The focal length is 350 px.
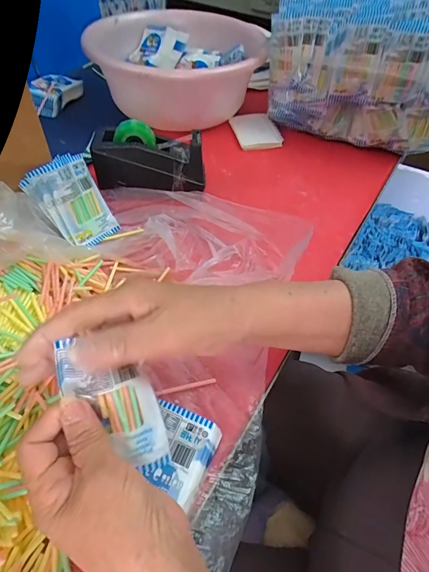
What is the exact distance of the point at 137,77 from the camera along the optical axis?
0.531 metres

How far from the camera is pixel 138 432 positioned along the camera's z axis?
231mm

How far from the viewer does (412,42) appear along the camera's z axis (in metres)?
0.547

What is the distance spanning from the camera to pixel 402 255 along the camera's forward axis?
2.826 feet

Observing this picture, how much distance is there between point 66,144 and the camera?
0.605 meters

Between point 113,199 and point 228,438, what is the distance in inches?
13.80

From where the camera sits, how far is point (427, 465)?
253 millimetres

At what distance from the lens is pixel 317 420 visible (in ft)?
1.339

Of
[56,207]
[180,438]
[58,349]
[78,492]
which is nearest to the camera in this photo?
[78,492]

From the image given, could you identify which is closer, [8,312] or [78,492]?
[78,492]

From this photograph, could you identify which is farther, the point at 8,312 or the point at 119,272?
the point at 119,272

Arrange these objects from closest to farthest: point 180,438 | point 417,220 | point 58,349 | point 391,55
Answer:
point 58,349
point 180,438
point 391,55
point 417,220

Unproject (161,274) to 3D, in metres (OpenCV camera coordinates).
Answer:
(-0.062, -0.013, 0.405)

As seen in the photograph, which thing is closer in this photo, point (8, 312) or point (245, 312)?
point (245, 312)

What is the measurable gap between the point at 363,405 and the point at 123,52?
0.750 meters

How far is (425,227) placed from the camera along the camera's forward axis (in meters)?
0.955

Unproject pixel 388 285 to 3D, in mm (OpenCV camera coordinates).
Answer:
(144, -1, 287)

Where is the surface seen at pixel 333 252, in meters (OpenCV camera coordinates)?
(0.160, -0.045, 0.468)

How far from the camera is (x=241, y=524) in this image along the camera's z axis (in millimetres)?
258

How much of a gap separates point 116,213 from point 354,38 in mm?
451

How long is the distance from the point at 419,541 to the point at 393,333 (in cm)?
14.3

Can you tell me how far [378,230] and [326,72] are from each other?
483 millimetres

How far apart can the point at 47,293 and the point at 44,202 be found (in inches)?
4.22
